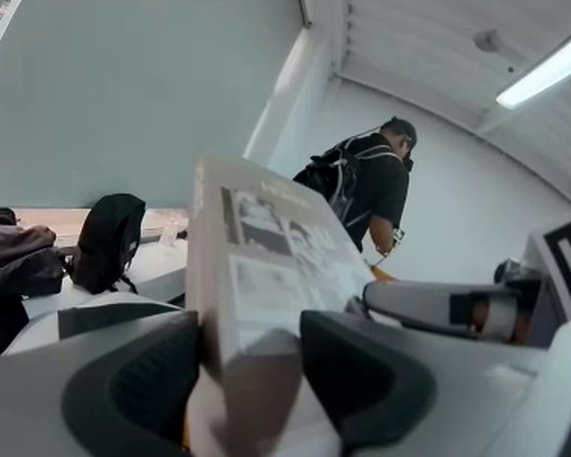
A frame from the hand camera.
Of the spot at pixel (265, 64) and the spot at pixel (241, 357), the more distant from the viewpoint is the spot at pixel (265, 64).
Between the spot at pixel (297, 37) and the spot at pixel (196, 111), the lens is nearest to the spot at pixel (196, 111).
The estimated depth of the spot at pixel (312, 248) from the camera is 15.5 centimetres.
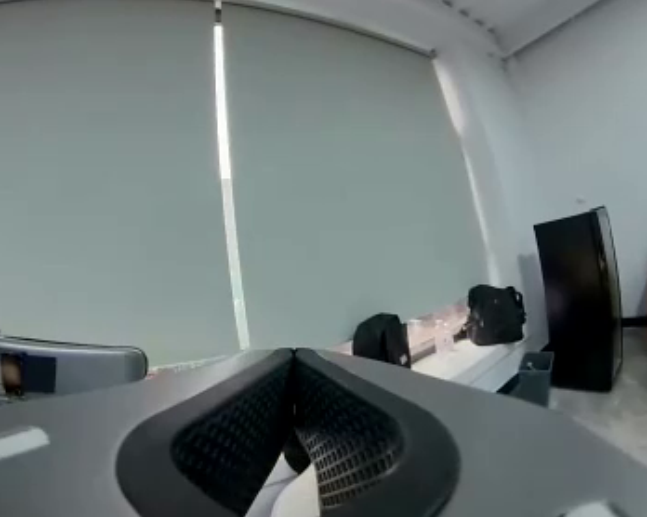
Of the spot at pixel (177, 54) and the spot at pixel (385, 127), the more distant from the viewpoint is the spot at pixel (385, 127).
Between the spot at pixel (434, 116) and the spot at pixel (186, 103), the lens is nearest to the spot at pixel (186, 103).
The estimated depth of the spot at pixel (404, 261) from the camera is 153.1 centimetres.
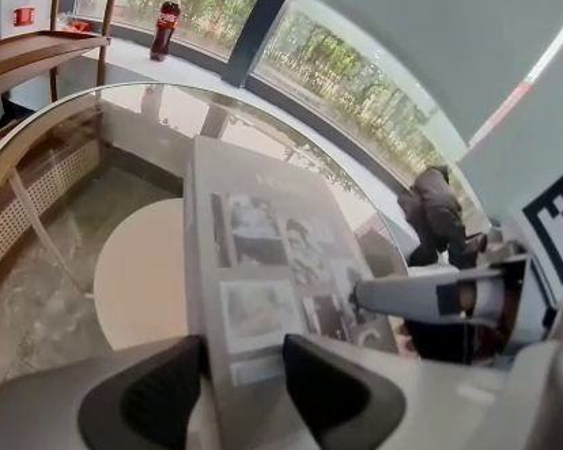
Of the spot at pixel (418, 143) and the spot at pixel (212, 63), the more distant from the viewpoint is the spot at pixel (418, 143).
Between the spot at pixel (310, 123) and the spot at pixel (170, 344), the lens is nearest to the spot at pixel (170, 344).
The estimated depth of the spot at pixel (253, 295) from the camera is 10.8 centimetres.
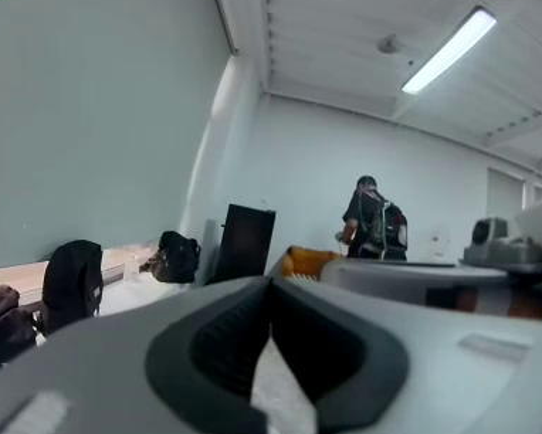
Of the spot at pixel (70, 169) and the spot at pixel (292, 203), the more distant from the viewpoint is the spot at pixel (292, 203).
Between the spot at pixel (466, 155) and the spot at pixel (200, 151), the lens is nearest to the spot at pixel (200, 151).
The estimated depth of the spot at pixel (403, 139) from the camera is 279.7 centimetres.
